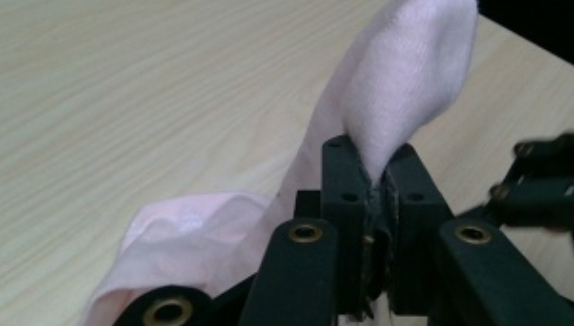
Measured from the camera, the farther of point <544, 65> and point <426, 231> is point <544, 65>.
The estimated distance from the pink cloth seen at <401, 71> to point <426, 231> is 3.9 cm.
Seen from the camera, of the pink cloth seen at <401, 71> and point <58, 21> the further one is point <58, 21>.
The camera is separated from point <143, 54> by 32.5 cm.
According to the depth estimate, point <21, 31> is 33.1 cm from the camera.
